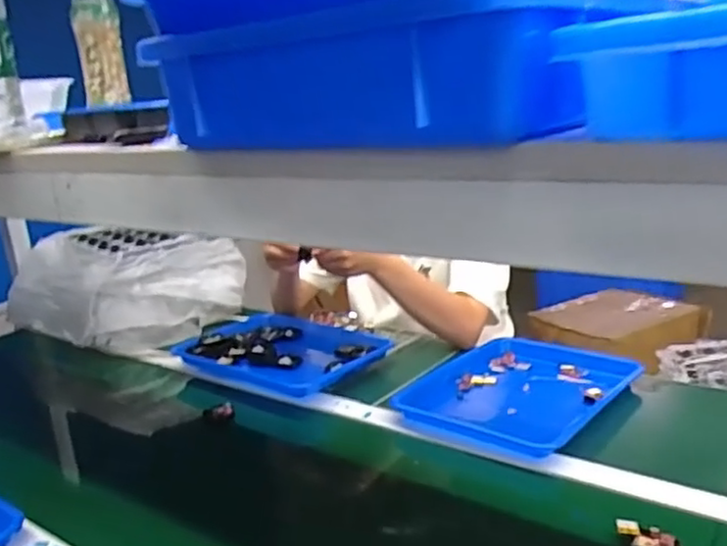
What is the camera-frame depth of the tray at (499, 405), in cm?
96.6
